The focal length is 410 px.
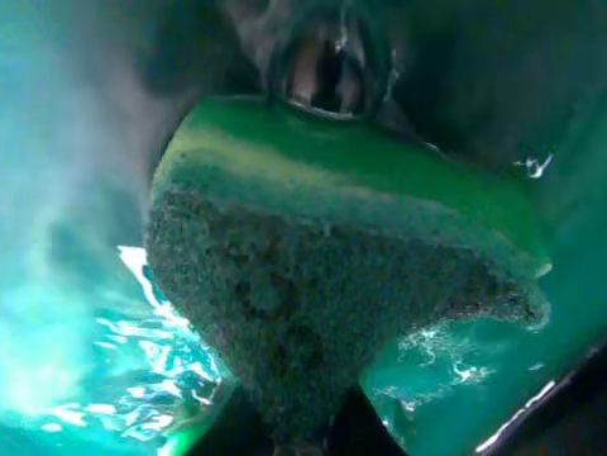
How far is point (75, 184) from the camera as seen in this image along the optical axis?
83mm

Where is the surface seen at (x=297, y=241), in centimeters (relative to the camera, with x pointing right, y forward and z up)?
(-0.1, 6.9, -0.2)

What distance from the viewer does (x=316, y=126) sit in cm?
7.2

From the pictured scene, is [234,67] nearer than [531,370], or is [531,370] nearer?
[234,67]

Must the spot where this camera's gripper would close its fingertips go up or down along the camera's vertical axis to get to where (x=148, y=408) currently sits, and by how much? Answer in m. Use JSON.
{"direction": "down", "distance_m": 0.024}

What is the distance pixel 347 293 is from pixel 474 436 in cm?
8.7

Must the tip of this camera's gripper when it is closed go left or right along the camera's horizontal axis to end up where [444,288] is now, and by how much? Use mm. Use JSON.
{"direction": "right", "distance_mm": 28}

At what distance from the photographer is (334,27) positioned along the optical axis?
6.3 cm

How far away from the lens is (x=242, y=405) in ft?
0.219

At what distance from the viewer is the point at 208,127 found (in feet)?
0.238

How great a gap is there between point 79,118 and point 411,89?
0.198 ft

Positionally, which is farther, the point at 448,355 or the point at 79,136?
the point at 448,355

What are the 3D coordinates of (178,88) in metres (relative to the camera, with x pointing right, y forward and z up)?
(-0.022, 0.071, 0.024)

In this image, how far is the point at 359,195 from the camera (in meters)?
0.069

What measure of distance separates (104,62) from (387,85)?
4.8cm

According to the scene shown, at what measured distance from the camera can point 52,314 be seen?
4.17 inches

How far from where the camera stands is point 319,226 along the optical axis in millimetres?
68

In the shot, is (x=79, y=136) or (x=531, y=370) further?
(x=531, y=370)

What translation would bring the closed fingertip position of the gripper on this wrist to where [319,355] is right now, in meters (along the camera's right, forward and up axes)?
(0.005, -0.019, 0.010)

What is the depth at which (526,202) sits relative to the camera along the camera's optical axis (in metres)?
0.079

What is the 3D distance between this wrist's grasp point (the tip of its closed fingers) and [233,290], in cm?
3.2

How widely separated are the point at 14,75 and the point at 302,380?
7.5 centimetres

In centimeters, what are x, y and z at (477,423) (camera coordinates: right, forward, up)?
(5.2, 12.2, -5.8)

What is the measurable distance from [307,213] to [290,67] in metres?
0.024
